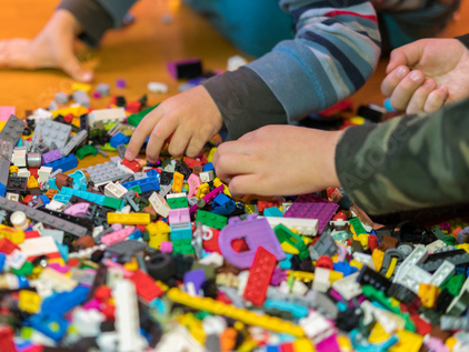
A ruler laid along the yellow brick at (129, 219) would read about 1.3 inches.
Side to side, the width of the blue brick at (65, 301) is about 0.5 inches.
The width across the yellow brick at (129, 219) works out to 0.3 inches.
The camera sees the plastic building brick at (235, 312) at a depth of 21.1 inches.
